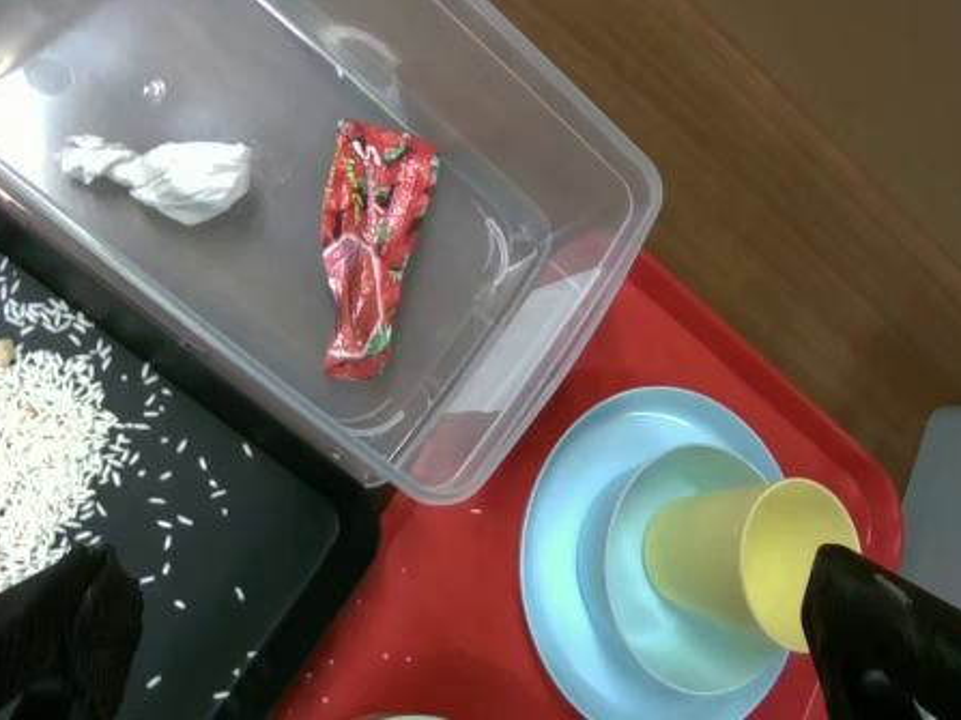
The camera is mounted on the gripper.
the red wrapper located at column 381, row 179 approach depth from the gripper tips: 29 cm
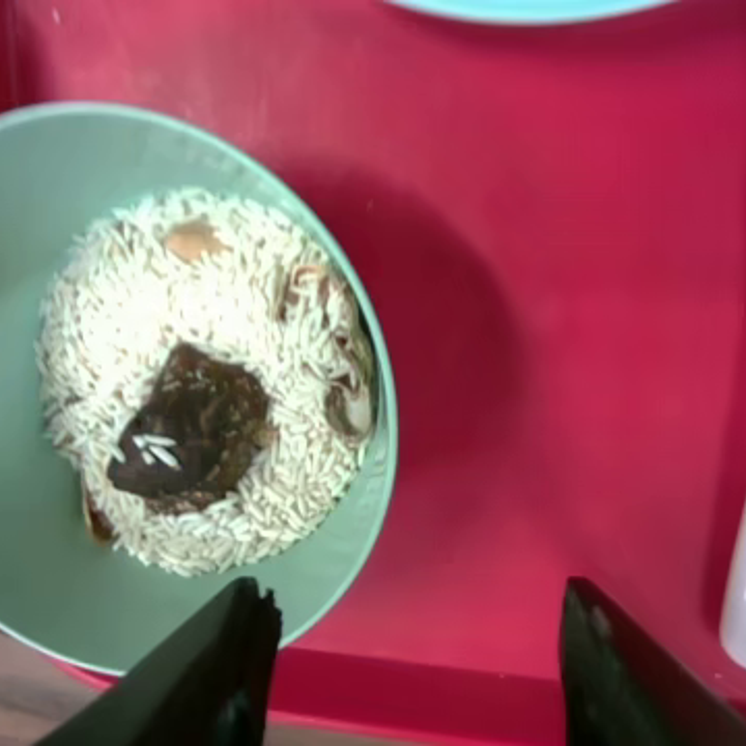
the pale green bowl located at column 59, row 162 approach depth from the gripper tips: 7 cm
